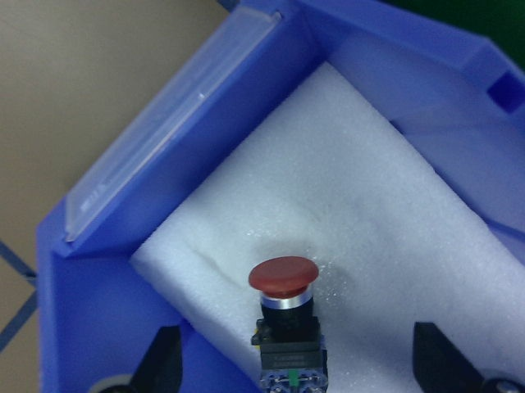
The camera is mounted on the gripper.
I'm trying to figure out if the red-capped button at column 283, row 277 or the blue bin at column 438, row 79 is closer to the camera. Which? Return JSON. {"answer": "blue bin"}
